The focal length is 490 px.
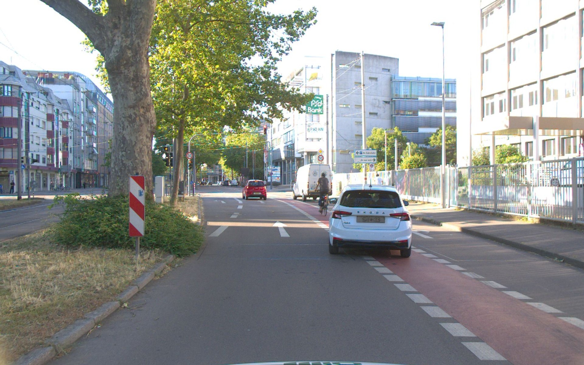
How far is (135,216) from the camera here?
8.40 meters

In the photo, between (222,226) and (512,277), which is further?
(222,226)

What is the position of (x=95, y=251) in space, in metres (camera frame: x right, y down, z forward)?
(-3.62, 1.22, 8.82)

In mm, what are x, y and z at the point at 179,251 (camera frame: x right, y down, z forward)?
(-2265, 1324, 9518)

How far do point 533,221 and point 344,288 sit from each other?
38.6ft

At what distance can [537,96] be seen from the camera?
45442 mm

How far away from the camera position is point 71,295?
5824 mm

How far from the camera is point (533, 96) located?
46590 mm

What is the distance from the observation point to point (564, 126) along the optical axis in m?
35.1

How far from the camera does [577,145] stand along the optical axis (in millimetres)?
40990

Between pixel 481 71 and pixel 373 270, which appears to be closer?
pixel 373 270

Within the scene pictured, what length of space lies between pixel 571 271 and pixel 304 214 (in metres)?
13.0

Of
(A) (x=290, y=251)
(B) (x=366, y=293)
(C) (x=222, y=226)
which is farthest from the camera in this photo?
(C) (x=222, y=226)

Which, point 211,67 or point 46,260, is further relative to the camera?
point 211,67

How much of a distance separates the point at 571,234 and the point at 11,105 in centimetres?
7329

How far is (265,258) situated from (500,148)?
41.4 metres

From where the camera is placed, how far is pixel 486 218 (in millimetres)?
18057

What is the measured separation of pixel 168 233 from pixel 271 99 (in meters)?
13.3

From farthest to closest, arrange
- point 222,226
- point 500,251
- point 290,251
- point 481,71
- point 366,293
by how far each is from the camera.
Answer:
point 481,71
point 222,226
point 500,251
point 290,251
point 366,293

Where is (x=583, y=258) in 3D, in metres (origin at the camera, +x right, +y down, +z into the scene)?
(5.55, 1.46, 9.50)

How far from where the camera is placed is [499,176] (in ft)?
62.6

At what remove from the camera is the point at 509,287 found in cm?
738

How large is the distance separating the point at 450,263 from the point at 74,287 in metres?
6.60
